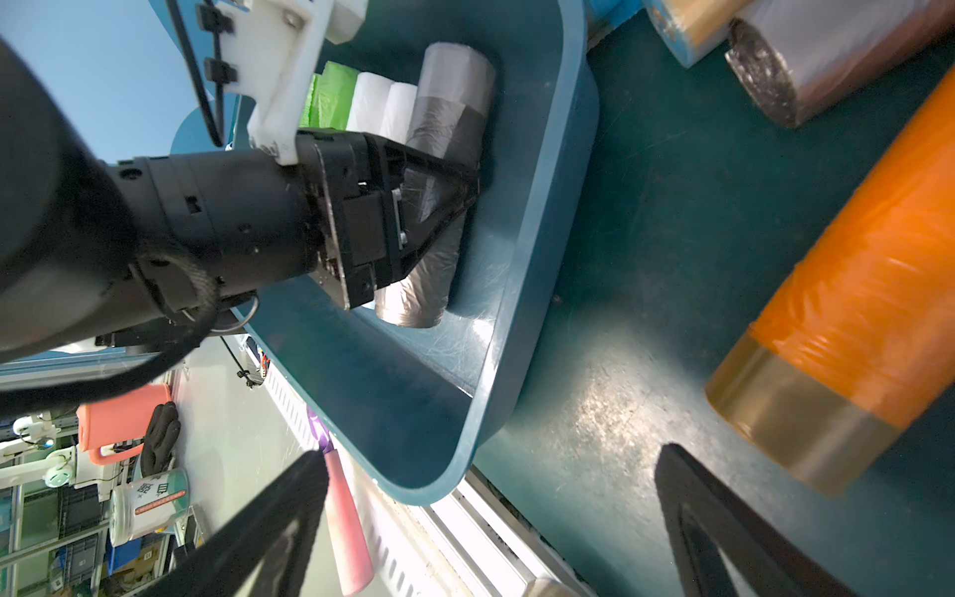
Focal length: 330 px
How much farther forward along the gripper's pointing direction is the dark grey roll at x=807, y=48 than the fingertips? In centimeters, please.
That'd be 6.9 centimeters.
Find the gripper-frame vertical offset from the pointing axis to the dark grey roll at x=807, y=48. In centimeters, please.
You need 10.4 centimeters up.
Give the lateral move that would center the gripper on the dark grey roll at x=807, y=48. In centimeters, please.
Roughly 10.4 centimeters right for the dark grey roll at x=807, y=48.
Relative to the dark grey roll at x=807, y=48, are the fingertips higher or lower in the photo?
The fingertips are lower in the photo.
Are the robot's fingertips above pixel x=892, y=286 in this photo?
No.
